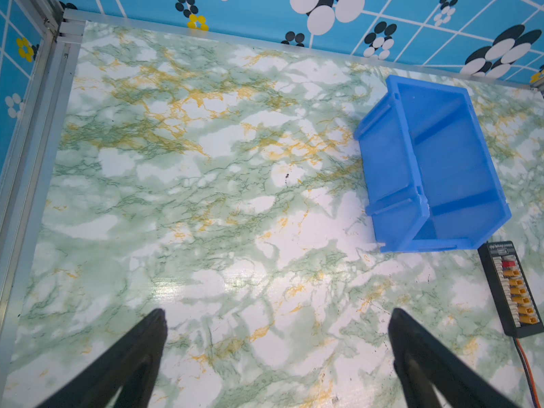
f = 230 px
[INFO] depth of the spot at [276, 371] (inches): 12
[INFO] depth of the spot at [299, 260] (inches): 14
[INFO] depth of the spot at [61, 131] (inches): 12
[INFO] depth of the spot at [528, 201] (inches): 20
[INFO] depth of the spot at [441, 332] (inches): 15
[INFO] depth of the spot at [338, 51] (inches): 20
